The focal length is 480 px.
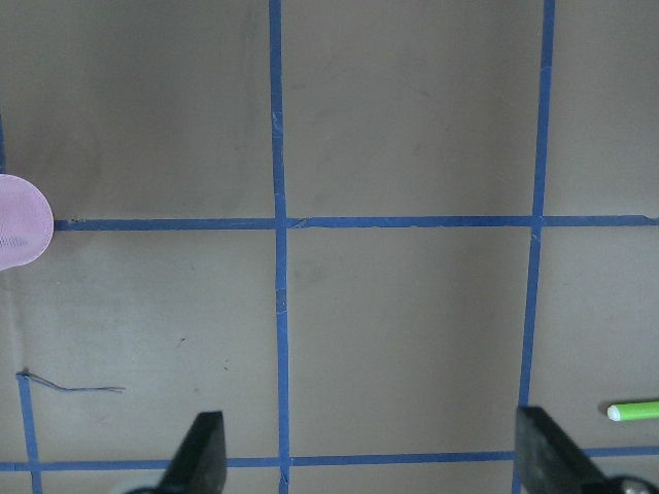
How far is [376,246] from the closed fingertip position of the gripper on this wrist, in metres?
0.292

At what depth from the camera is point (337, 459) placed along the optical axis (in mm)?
479

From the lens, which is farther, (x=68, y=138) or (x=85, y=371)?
(x=85, y=371)

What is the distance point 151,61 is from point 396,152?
22.7cm

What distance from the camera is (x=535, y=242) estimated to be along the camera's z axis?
45.0 cm

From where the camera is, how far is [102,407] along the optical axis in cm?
46.1

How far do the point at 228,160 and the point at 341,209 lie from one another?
0.110 metres

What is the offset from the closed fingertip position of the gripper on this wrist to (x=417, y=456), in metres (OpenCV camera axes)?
(0.075, 0.153, 0.322)

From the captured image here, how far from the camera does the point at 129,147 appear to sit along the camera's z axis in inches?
16.60

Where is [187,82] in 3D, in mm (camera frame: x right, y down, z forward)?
(-124, -142, 415)

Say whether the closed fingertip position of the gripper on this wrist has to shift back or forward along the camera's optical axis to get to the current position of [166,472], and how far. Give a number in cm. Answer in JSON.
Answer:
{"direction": "back", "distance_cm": 4.8}

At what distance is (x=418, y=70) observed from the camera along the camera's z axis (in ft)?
1.378

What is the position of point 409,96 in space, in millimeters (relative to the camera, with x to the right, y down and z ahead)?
(69, -133, 423)

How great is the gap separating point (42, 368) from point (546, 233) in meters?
0.492

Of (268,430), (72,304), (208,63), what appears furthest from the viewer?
(268,430)

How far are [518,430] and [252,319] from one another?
0.336 m

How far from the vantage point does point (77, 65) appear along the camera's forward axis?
0.409m

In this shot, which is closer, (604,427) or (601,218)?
(601,218)

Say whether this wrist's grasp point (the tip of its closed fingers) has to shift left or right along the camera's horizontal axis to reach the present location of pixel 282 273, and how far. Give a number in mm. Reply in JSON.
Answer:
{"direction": "left", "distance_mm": 57}

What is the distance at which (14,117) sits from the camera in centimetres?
41.4

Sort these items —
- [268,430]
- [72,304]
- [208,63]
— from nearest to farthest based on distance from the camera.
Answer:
[208,63] → [72,304] → [268,430]

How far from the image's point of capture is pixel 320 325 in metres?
0.456

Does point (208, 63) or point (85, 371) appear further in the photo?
point (85, 371)

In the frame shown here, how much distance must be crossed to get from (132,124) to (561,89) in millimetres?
381

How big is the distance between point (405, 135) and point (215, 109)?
169mm

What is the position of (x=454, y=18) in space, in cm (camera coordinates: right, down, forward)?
(10.6, -19.8, 41.3)

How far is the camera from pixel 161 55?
0.410 m
